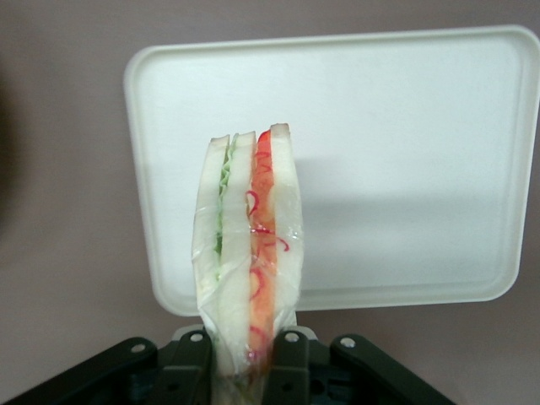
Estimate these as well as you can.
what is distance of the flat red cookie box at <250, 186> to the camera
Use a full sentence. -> I'd need a view that shows the flat red cookie box, and this one doesn't.
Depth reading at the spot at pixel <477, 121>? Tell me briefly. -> 31 cm, roughly.
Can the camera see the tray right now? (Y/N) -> Y
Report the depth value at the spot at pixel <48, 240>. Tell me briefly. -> 34 cm or so.
